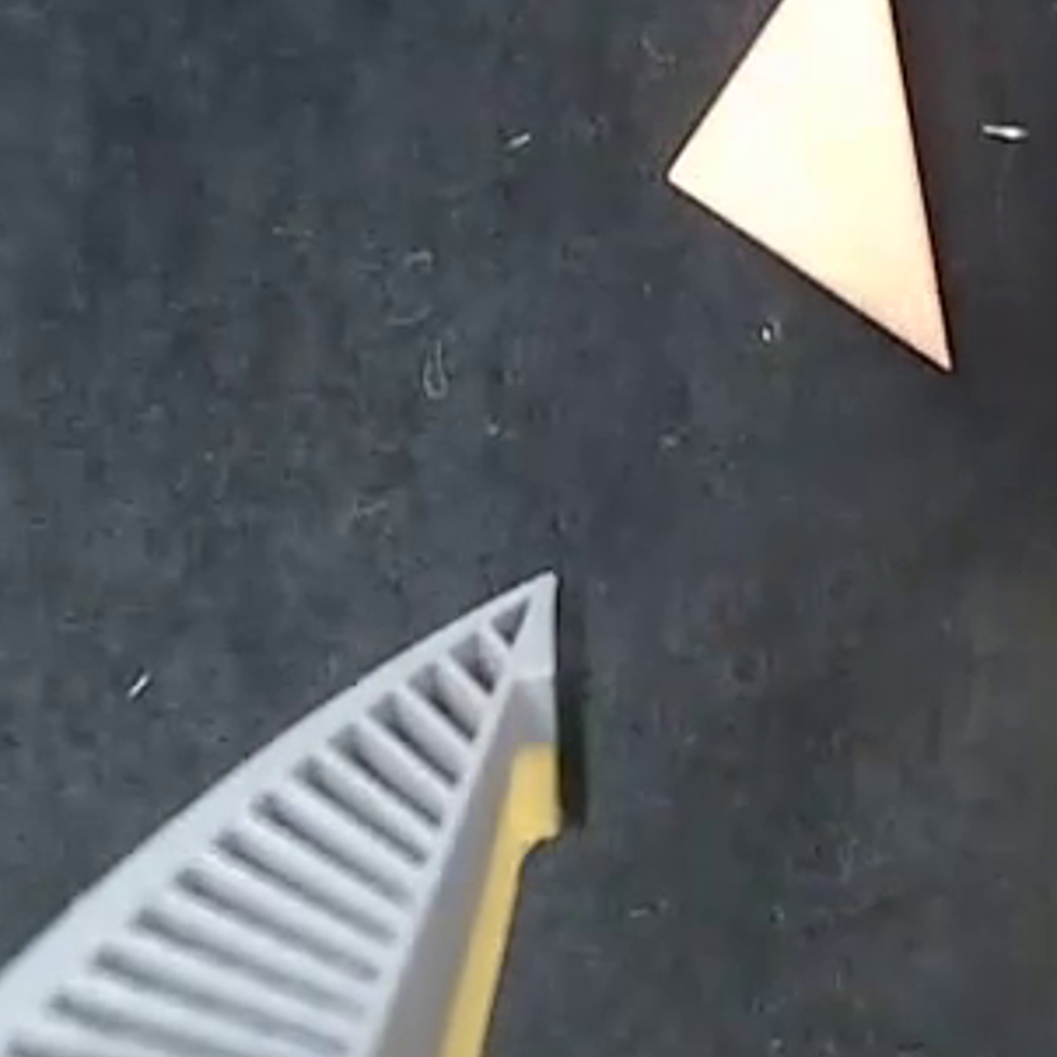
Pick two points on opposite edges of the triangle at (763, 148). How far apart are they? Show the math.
Actual span ≈ 2.5 cm
Edges: (674, 164), (911, 123)
Span in pixels = √((911 - 674)² + (164 - 123)²) = 241 px
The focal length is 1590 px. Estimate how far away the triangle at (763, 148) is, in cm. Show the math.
Depth = focal length · actual span / span in pixels = 1590 · 2.5 / 241 = 16.5 cm
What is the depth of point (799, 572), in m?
0.174
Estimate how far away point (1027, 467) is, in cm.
17.0
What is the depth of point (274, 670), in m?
0.181
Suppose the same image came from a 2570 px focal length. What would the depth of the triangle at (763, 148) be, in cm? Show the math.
Depth = focal length · actual span / span in pixels = 2570 · 2.5 / 241 = 26.7 cm
